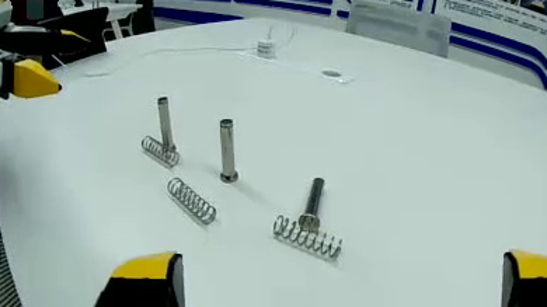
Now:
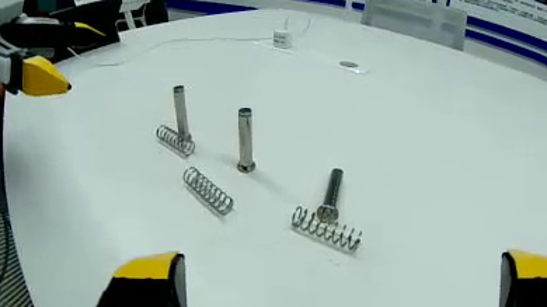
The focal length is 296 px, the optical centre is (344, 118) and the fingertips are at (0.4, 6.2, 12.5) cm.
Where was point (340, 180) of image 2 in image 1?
[321, 189]
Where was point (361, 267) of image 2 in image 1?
[346, 273]
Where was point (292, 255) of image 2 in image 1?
[277, 263]
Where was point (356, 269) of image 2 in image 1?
[343, 276]
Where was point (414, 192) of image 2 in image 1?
[396, 199]
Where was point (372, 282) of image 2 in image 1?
[359, 288]
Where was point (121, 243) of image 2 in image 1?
[112, 247]
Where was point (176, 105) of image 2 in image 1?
[160, 117]
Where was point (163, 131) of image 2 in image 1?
[148, 141]
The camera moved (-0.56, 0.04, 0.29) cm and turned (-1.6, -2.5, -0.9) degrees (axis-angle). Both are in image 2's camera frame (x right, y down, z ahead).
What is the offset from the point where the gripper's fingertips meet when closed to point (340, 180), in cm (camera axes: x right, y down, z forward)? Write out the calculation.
Match in image 1: (321, 189)
Lens distortion: small
Corrected for the turn = (321, 189) rotated by (1.6, 2.5, 0.9) degrees = (333, 180)
Disparity in x = 333 − 340 = -7 px, too small to triangulate
Depth ≈ 25.2 cm
Right of the camera = (x − centre x) × depth ÷ focal length = (340 − 344) × 25.2 ÷ 296 = -0.3 cm
Down from the camera = (y − centre y) × depth ÷ focal length = (180 − 118) × 25.2 ÷ 296 = 5.3 cm
Offset = (right, down, depth) − fingertips = (-0.3, 5.3, 25.2) − (0.4, 6.2, 12.5) = (-0.7, -0.9, 12.7) cm
Between the fingers? no
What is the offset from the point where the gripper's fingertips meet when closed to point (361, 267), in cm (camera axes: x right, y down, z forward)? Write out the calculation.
Match in image 1: (346, 273)
Lens distortion: too large to triangulate
Depth ≈ 18.1 cm
Right of the camera ≈ 1.1 cm
Down from the camera ≈ 10.0 cm
Offset = (right, down, depth) − fingertips = (1.1, 10.0, 18.1) − (0.4, 6.2, 12.5) = (0.7, 3.8, 5.6) cm
Between the fingers? no
